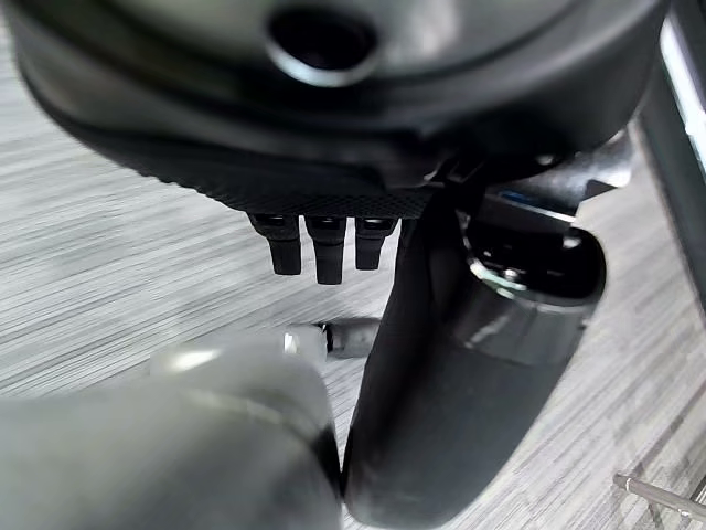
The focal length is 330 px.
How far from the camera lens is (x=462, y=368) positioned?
0.213ft

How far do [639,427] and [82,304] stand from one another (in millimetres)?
1211

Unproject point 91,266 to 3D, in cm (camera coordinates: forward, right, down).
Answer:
(47.3, -39.3, -1.6)

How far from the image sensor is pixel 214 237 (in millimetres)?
526

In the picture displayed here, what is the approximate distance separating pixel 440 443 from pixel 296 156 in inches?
2.73

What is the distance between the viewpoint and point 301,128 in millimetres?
57

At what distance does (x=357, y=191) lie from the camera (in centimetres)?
7.6

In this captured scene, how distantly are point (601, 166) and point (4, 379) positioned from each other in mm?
657

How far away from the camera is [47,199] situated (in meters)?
0.46

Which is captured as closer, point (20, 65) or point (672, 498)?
point (20, 65)

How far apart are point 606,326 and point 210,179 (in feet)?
3.33

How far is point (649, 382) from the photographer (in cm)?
88.9

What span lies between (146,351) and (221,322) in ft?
0.35

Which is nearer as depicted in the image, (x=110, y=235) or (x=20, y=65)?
(x=20, y=65)

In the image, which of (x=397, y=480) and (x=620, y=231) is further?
(x=620, y=231)

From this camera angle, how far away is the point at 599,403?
81.0cm

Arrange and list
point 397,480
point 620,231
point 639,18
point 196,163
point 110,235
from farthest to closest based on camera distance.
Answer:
point 620,231
point 110,235
point 397,480
point 196,163
point 639,18

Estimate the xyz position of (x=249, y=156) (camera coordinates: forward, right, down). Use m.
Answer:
(0.063, -0.022, -0.023)

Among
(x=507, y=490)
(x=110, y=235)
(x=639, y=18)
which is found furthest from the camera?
(x=507, y=490)

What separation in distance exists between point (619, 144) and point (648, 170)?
4.066 ft

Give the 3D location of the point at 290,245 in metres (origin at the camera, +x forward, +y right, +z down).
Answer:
(0.148, -0.035, -0.014)

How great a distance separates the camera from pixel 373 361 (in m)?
0.09

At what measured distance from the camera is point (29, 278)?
0.45m
